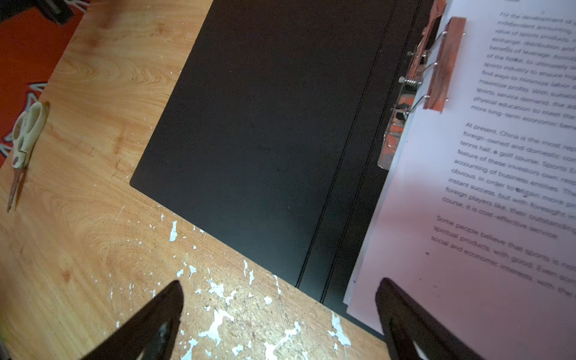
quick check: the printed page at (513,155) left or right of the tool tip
right

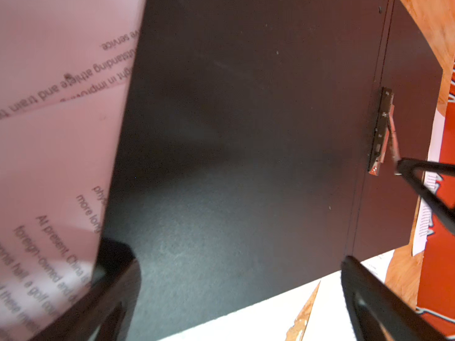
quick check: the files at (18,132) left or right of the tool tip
left

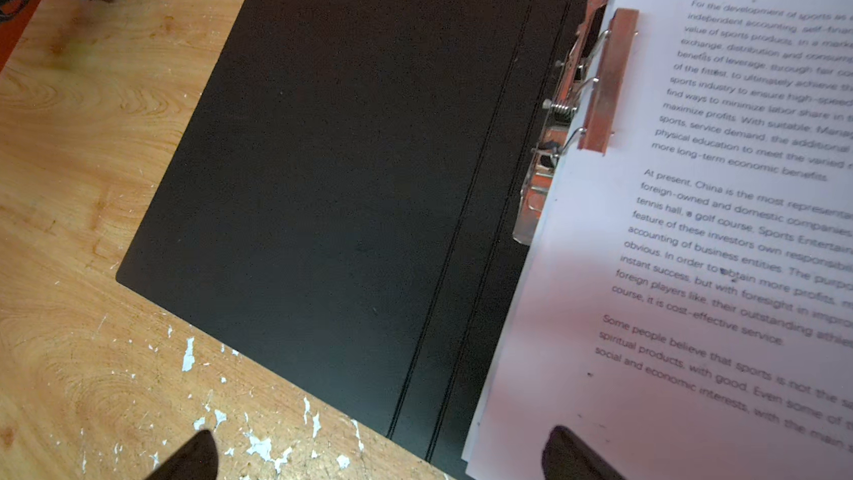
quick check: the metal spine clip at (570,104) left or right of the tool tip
right

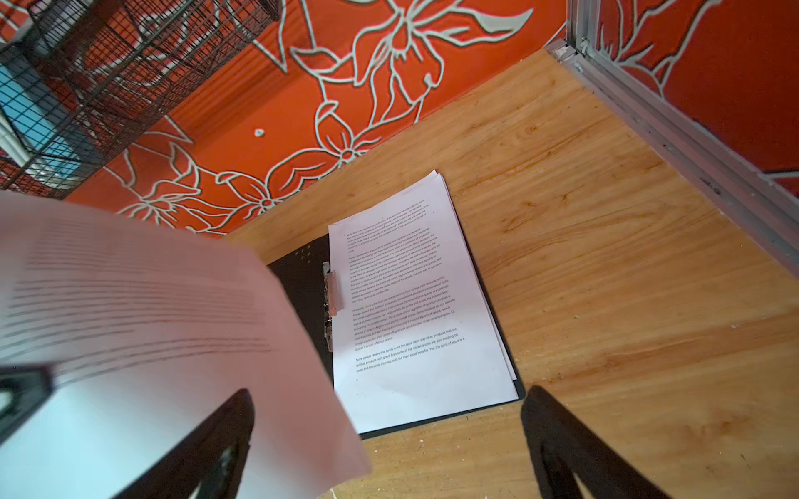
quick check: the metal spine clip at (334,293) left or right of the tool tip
left

